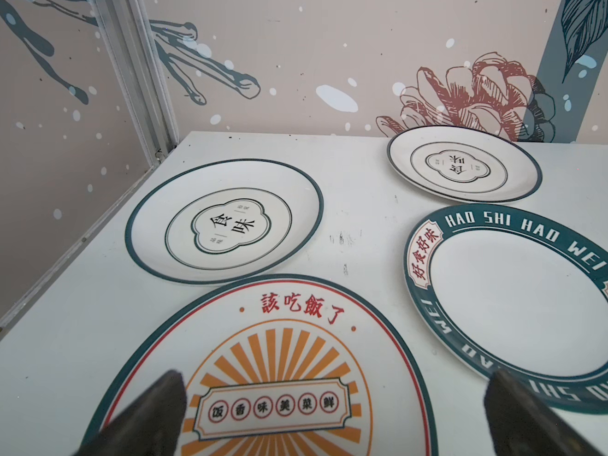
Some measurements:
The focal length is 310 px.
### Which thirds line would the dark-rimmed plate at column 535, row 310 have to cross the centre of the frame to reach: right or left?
Left

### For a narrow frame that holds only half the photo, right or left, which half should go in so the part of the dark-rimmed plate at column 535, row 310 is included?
Right

